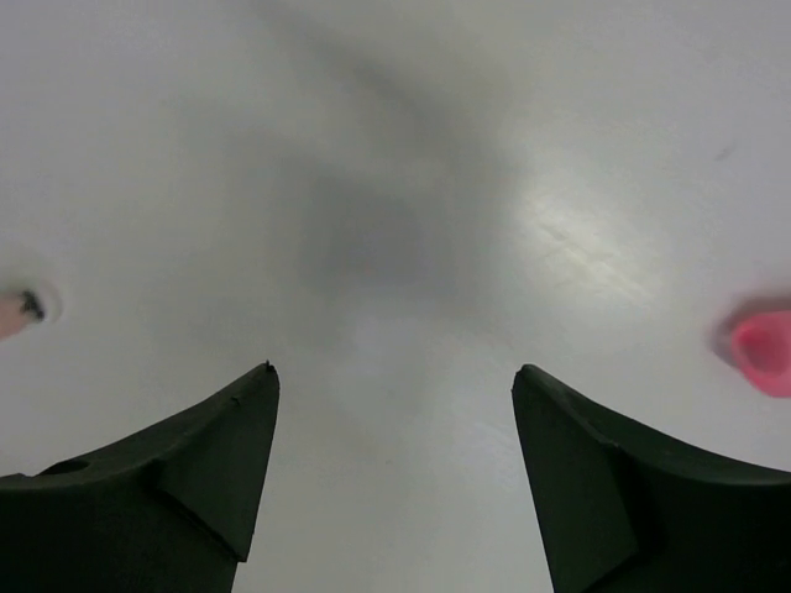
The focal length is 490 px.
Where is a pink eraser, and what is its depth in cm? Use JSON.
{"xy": [761, 336], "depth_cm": 23.1}
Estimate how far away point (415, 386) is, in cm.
28.2
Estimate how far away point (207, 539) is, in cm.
9.3
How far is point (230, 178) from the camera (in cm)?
25.7
